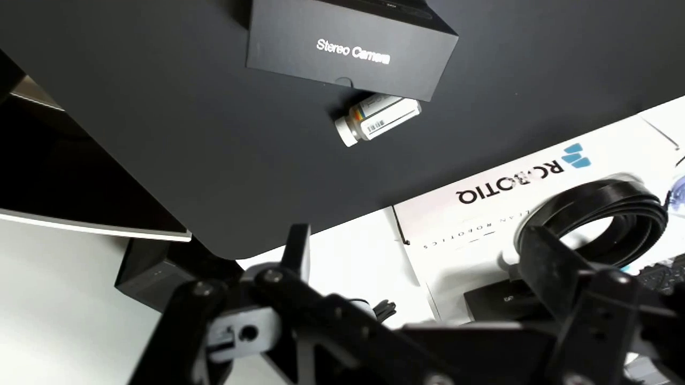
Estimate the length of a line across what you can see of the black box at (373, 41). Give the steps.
Physical size ≈ 20.2 cm
Edge pixels: (251, 20), (450, 55)
Size in the image = √((450 - 251)² + (55 - 20)²) = 202 px
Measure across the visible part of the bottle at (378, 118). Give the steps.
Physical size ≈ 4.8 cm
Edge pixels: (368, 98), (385, 131)
Size in the image = √((385 - 368)² + (131 - 98)²) = 37 px
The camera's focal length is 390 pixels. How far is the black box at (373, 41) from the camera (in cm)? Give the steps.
Depth = focal length · physical size / size in the image = 390 · 20.2 / 202 = 39.0 cm
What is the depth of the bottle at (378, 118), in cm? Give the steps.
Depth = focal length · physical size / size in the image = 390 · 4.8 / 37 = 50.6 cm
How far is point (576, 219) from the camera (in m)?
0.595
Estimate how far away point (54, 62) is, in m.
0.446
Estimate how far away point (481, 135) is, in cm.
61.3
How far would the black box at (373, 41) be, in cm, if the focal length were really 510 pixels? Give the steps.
Depth = focal length · physical size / size in the image = 510 · 20.2 / 202 = 51.0 cm
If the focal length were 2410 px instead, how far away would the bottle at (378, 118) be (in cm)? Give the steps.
Depth = focal length · physical size / size in the image = 2410 · 4.8 / 37 = 312.6 cm
